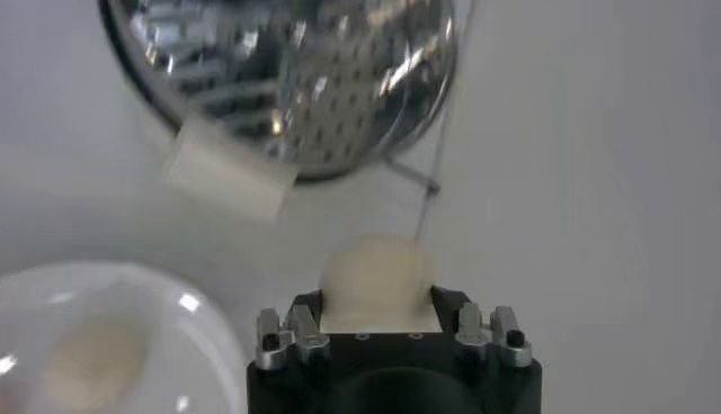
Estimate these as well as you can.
camera depth of the steamer seen at (282, 78) (inches): 13.3
true distance pixel (80, 149) to the steamer seen at (282, 78) (inches): 9.0
d(pixel (521, 42), pixel (252, 168)) (inches): 27.0
pixel (521, 42) depth (inches): 28.9
lens-to-pixel (623, 181) distance (inches): 34.8
shallower of pixel (432, 142) and pixel (79, 279): pixel (79, 279)
3D distance between pixel (623, 181) and pixel (156, 161) (inches): 38.5
